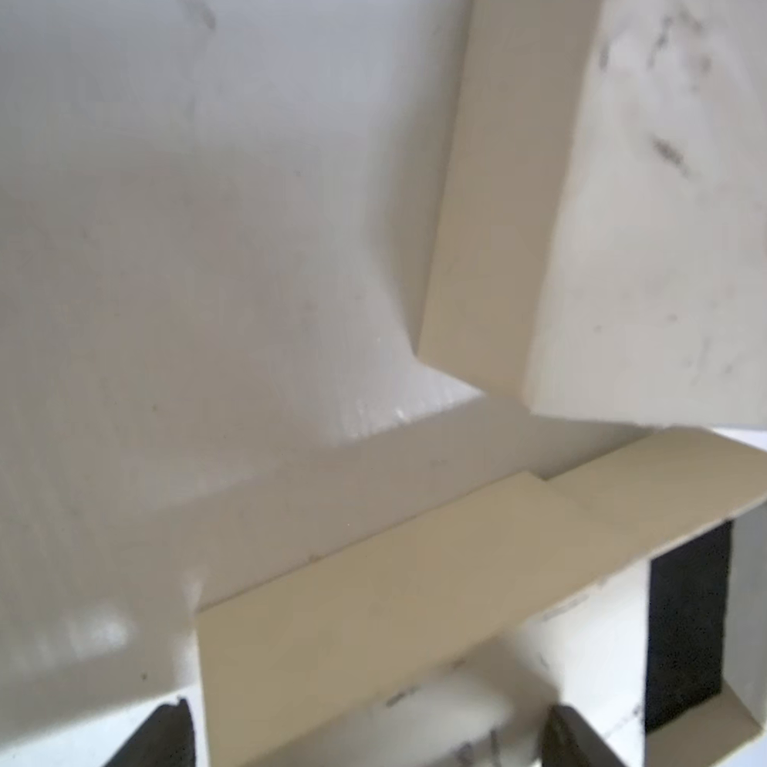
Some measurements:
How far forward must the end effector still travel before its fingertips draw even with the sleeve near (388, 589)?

~1.0cm

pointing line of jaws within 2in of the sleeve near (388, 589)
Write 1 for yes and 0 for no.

1

